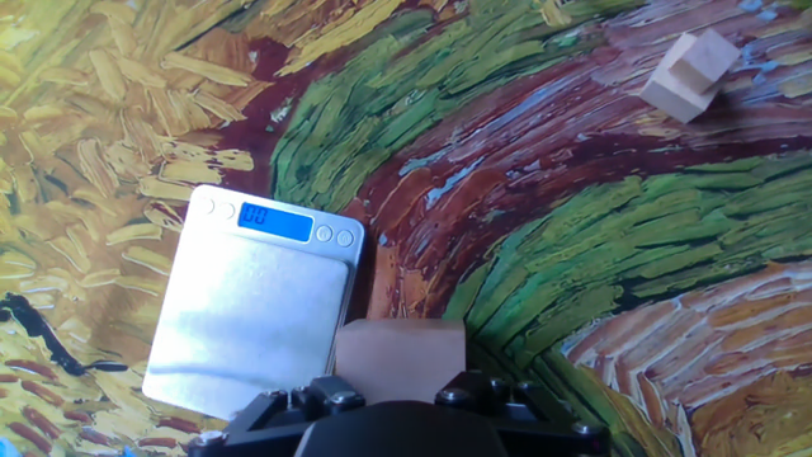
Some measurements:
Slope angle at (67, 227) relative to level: 0 degrees
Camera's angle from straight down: 9 degrees
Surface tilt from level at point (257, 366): 2 degrees
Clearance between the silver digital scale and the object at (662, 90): 16 centimeters
